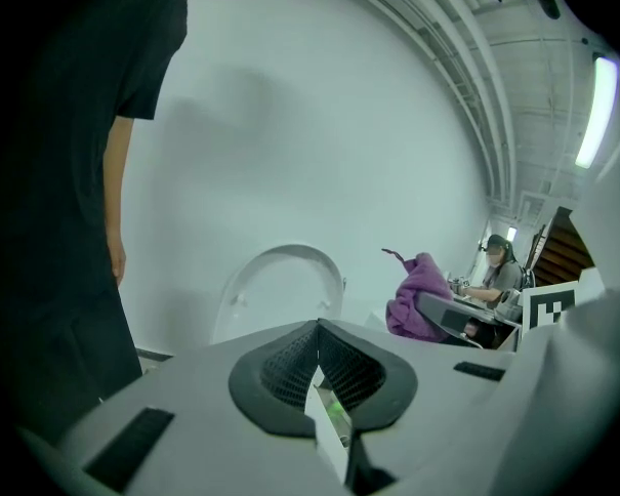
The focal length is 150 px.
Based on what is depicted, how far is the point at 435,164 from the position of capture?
0.92 m

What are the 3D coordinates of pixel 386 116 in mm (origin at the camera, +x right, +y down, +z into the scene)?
(431, -739, 654)

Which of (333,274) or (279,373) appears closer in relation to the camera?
(279,373)

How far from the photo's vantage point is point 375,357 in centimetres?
5.9

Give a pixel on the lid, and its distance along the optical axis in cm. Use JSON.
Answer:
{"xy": [283, 288], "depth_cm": 41.9}

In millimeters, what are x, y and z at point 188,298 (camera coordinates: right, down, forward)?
(-567, 241, 604)

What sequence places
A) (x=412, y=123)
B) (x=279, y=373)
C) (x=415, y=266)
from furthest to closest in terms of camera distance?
(x=412, y=123), (x=415, y=266), (x=279, y=373)

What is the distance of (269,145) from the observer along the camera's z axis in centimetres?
53.1

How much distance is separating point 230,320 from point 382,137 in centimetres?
104.2

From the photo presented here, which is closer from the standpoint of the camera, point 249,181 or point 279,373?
point 279,373

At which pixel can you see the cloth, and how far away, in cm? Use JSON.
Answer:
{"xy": [412, 320], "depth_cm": 16.4}

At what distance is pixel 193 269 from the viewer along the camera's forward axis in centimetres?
57.7

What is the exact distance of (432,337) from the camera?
0.499 feet

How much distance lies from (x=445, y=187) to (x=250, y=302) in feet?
5.38

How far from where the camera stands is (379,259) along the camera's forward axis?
0.97 m

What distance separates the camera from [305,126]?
551mm

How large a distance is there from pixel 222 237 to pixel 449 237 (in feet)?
6.45

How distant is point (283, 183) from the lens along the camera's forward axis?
0.61 metres

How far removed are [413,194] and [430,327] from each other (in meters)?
1.05
